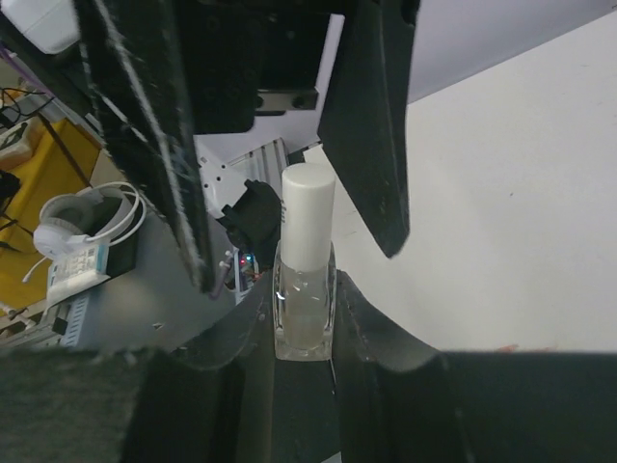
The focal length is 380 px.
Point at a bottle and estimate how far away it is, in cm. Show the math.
Location: (305, 265)
Edge pixels: (275, 262), (335, 262)
Span in pixels = 335 - 275 = 60 px
Physical span: about 2.0 cm
Depth = focal length * physical span / span in pixels = 380 * 2.0 / 60 = 12.7 cm
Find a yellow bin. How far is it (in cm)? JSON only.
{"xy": [45, 176], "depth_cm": 242.4}
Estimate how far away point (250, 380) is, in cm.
7.8
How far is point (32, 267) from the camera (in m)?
2.143
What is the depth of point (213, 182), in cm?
48.2
